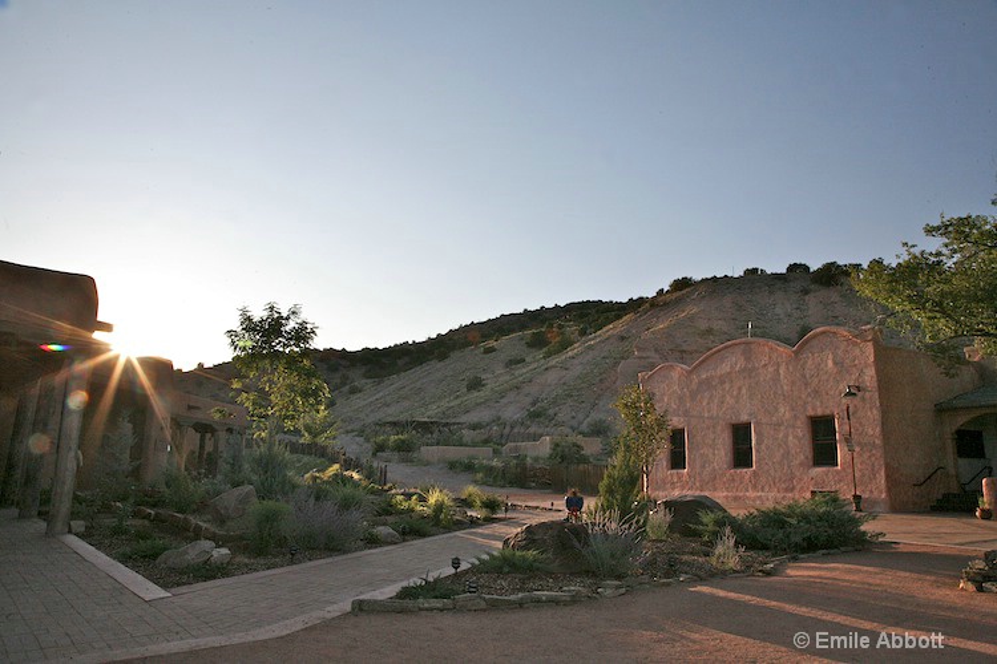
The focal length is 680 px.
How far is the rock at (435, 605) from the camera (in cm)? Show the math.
Edge pixels: (417, 605), (453, 604)
True size ≈ 37.6 cm
Apparent size = √((453 − 417)² + (605 − 604)²) = 36 px
Depth = focal length × true size ÷ apparent size = 680 × 37.6 ÷ 36 = 710.2 cm
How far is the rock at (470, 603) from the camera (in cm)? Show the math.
Edge pixels: (453, 603), (486, 602)
True size ≈ 34.9 cm
Apparent size = √((486 − 453)² + (603 − 602)²) = 33 px
Depth = focal length × true size ÷ apparent size = 680 × 34.9 ÷ 33 = 719.2 cm
